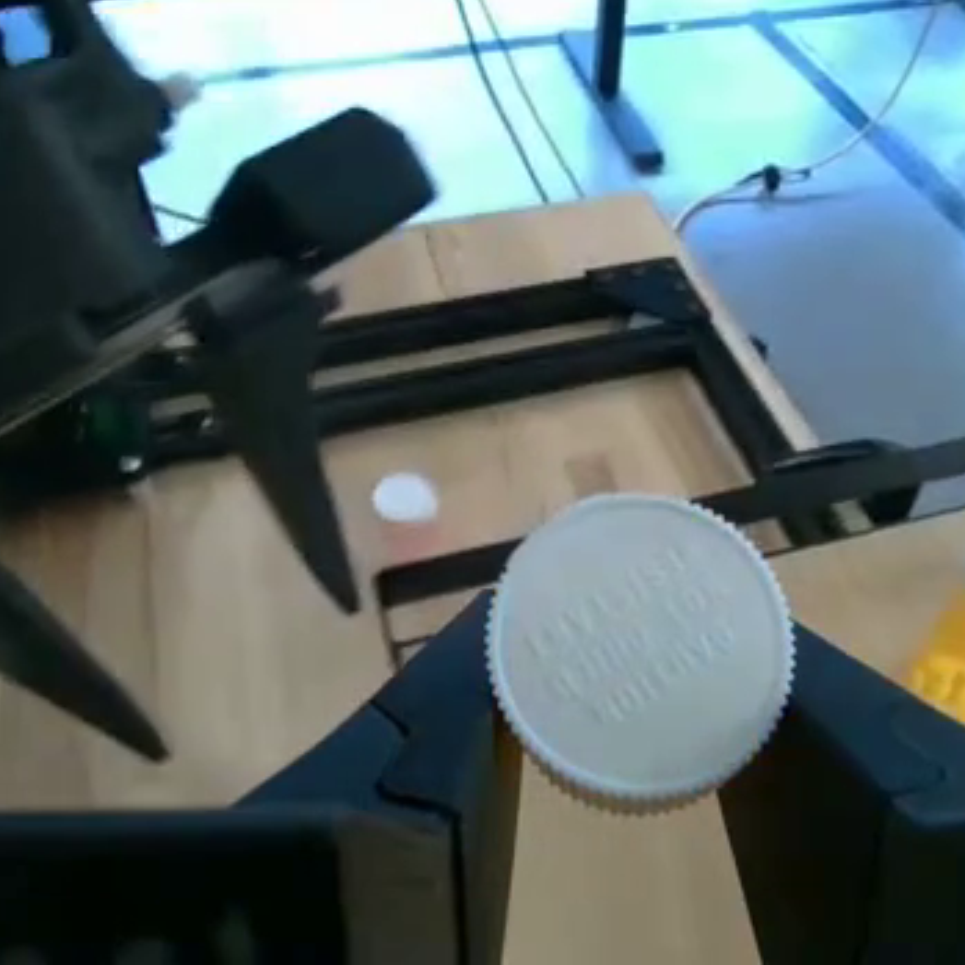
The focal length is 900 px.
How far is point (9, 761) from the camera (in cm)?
36.6
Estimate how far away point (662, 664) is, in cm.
7.6
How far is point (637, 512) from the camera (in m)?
0.082
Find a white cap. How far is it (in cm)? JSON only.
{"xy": [640, 617], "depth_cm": 7.8}
